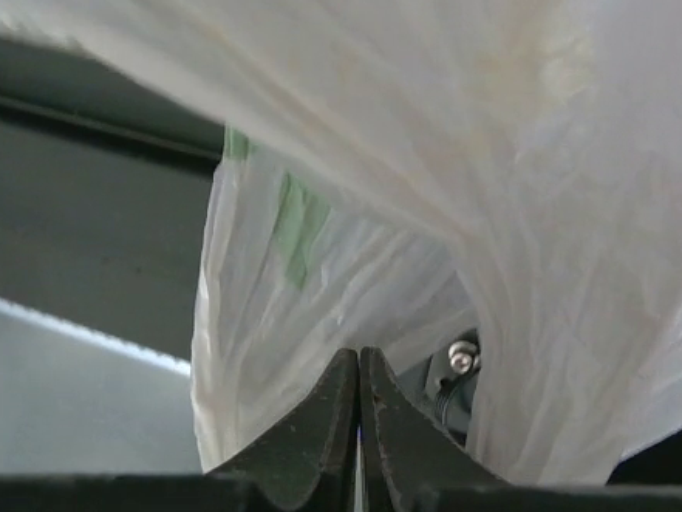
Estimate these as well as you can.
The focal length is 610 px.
Q1. How far away from the viewer does the spot at pixel (79, 170) sit?
A: 63.0cm B: 29.1cm
A1. B

Q2. Looking at this photo, would you say the spot at pixel (344, 416) is nearer to the camera than the spot at pixel (129, 228)?
A: No B: Yes
A2. B

Q3. What's the depth to the spot at pixel (661, 426)?
A: 43.2cm B: 19.5cm C: 64.3cm D: 29.0cm
A3. B

Q4. Which is farther out, the spot at pixel (388, 254) or the spot at pixel (348, 16)?
A: the spot at pixel (388, 254) B: the spot at pixel (348, 16)
A4. B

Q5. What's the range from the camera to the spot at pixel (520, 157)?
A: 30.1cm B: 48.6cm C: 11.5cm D: 18.6cm
A5. D

